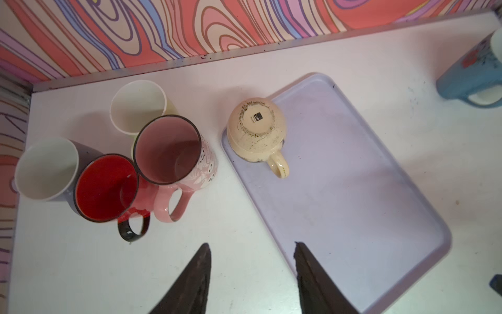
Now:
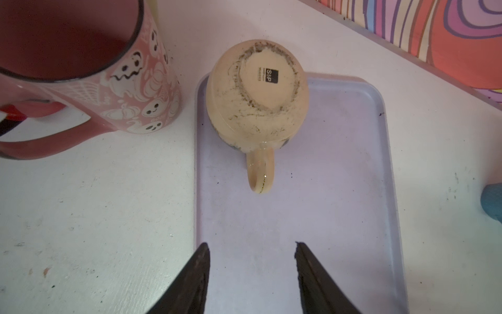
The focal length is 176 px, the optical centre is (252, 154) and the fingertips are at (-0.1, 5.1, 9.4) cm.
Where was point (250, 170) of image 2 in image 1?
[273, 168]
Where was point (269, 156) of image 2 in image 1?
[279, 154]
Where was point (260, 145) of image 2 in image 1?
[270, 151]
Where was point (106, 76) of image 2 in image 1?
[198, 163]
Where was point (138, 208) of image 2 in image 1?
[225, 227]
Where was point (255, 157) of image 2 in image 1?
[272, 159]
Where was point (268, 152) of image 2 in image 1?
[277, 152]
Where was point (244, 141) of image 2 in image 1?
[262, 155]
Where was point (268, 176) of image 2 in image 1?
[283, 164]
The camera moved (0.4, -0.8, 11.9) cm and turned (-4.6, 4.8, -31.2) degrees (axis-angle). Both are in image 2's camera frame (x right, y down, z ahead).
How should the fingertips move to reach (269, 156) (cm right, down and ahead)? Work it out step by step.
Same point in image 1: (279, 154)
Lens distortion: small
With the camera's turn undone = (279, 154) rotated by (4.6, -4.8, 31.2) degrees = (265, 151)
Shift in y = 151 - 156 = -5 px, too small to triangulate
Depth by eye: about 16.2 cm
Right of the camera = (x - centre x) * depth / focal length = (269 - 252) * 16.2 / 176 = 1.6 cm
Down from the camera = (y - centre y) * depth / focal length = (156 - 154) * 16.2 / 176 = 0.2 cm
From the fingertips = (right, down, depth) - fingertips = (1.6, 0.2, 16.2) - (-0.1, 5.1, 9.4) = (1.7, -4.9, 6.8) cm
Between the fingers? no
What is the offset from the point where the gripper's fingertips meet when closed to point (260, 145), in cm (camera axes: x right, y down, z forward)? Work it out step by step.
Same point in image 1: (270, 151)
Lens distortion: small
With the camera's turn undone = (270, 151) rotated by (4.6, -4.8, 31.2) degrees = (259, 143)
Shift in y = 143 - 145 = -2 px, too small to triangulate
Depth by eye: about 15.5 cm
Right of the camera = (x - centre x) * depth / focal length = (260 - 252) * 15.5 / 176 = 0.7 cm
Down from the camera = (y - centre y) * depth / focal length = (145 - 154) * 15.5 / 176 = -0.8 cm
From the fingertips = (right, down, depth) - fingertips = (0.7, -0.8, 15.5) - (-0.1, 5.1, 9.4) = (0.8, -5.9, 6.1) cm
Between the fingers? no
